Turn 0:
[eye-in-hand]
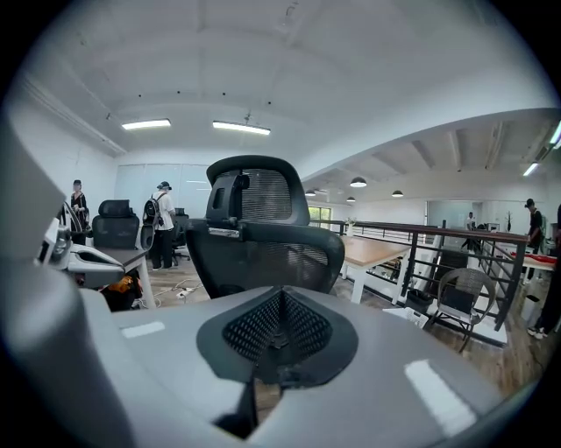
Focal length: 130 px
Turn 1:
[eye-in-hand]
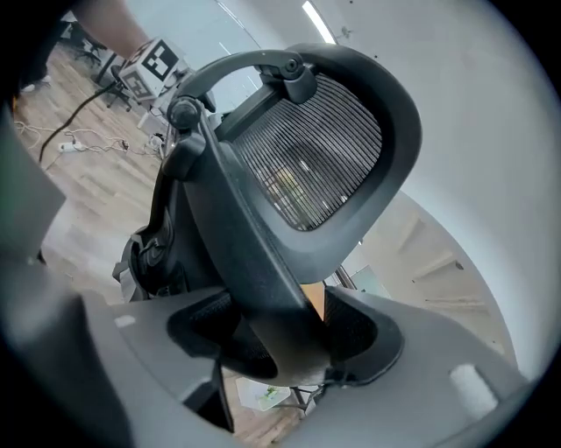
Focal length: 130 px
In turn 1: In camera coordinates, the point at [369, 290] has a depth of one hundred eighty-eight inches.
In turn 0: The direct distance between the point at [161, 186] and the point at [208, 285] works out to one hundred ten inches.
